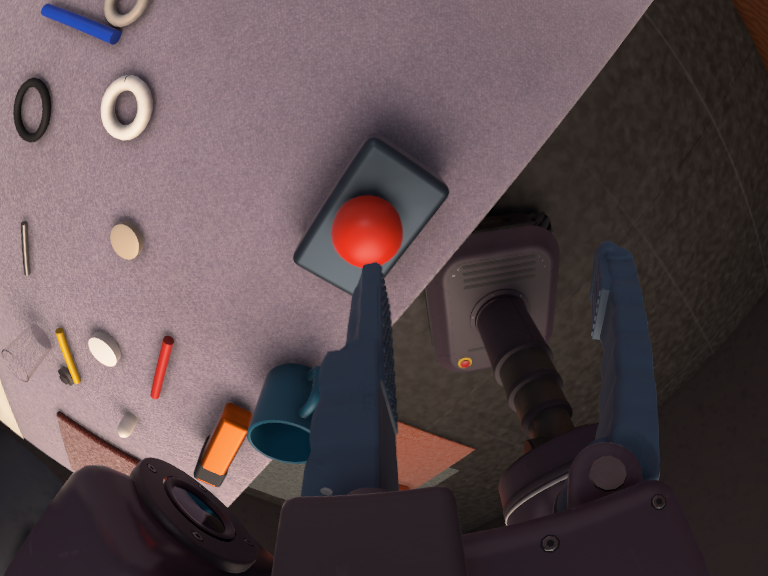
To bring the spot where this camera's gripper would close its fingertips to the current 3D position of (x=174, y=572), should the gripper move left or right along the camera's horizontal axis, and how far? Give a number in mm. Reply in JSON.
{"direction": "left", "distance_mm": 41}

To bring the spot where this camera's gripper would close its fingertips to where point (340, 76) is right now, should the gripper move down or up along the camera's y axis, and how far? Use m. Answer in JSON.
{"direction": "up", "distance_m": 0.180}

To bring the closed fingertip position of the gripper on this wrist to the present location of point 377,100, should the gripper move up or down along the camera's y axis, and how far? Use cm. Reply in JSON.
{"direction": "up", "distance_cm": 16.1}

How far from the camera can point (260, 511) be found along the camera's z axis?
2.013 meters

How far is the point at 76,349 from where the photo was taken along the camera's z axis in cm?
41.9

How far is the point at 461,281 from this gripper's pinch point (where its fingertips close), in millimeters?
797

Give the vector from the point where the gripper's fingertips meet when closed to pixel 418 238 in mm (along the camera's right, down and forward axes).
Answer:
(32, -48, 137)

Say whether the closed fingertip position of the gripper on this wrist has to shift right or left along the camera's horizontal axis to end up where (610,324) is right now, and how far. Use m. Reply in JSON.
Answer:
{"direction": "right", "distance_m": 0.094}

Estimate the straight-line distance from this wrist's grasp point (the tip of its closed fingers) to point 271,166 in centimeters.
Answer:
18.1

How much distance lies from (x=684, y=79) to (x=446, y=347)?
4.403 ft

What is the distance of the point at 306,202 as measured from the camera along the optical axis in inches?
12.56

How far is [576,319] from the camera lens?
130.5 cm

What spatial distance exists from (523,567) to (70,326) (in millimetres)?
623

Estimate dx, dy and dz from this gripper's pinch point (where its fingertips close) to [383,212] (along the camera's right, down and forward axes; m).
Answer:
(-0.002, -0.055, 0.048)

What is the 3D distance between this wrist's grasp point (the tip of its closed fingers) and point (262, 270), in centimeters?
20.0

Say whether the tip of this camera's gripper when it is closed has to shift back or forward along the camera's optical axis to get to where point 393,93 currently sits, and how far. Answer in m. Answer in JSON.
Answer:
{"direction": "forward", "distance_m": 0.066}

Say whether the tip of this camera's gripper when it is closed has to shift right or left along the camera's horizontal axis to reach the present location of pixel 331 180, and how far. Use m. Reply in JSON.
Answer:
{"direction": "left", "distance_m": 0.050}

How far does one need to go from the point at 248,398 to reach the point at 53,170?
0.409 meters

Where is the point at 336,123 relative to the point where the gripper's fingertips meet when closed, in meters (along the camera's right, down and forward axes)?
(-0.043, -0.143, 0.078)

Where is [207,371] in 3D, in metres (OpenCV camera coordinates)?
(-0.243, 0.115, 0.433)
